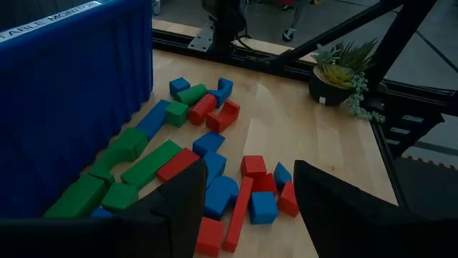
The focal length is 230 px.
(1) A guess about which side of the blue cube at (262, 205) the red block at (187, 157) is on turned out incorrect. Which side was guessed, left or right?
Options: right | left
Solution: right
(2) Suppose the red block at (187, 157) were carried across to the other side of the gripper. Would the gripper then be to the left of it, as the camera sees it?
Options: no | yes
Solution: yes
